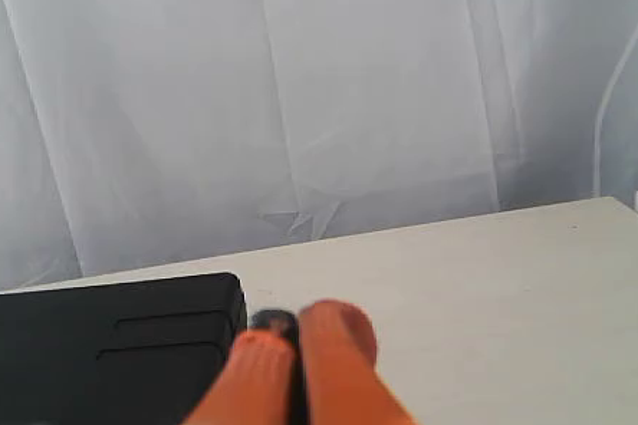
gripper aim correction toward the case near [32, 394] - Left: 162 mm, down: 211 mm.
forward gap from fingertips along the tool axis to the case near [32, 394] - 264 mm.
